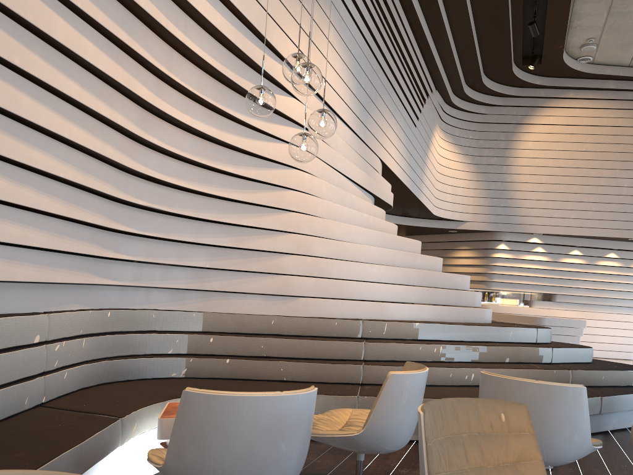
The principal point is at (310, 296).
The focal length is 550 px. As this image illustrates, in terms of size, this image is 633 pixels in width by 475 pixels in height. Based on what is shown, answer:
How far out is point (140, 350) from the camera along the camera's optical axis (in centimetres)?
412

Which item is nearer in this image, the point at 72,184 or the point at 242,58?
the point at 72,184

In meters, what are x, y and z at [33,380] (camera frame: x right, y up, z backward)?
(-1.53, -0.47, -3.02)

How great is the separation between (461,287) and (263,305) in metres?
2.59

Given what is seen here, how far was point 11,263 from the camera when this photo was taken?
265 centimetres

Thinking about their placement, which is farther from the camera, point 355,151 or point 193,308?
point 355,151

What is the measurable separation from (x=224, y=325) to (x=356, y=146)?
8.96ft

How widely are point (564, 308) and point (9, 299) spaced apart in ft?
41.4

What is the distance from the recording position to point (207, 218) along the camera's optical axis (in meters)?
4.14

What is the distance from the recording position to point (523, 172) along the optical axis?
11.8m

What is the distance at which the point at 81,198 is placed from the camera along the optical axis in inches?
120

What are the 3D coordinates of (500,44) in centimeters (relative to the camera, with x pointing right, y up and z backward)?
(341, 452, -976)

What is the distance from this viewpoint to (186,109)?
3.53m

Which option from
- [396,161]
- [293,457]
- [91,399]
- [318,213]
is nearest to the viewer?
[293,457]

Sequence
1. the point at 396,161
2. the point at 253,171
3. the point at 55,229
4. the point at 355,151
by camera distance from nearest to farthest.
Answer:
the point at 55,229, the point at 253,171, the point at 355,151, the point at 396,161

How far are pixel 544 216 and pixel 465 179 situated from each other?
1.86m

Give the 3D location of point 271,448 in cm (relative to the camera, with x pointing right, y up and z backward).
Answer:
(-14, -56, -202)

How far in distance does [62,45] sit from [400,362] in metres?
3.57

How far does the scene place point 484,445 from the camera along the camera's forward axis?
2112 millimetres

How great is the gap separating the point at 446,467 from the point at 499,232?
1086 centimetres

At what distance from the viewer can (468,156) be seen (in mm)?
11895

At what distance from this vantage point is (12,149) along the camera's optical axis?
2.38 meters

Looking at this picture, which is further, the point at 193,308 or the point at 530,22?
the point at 530,22
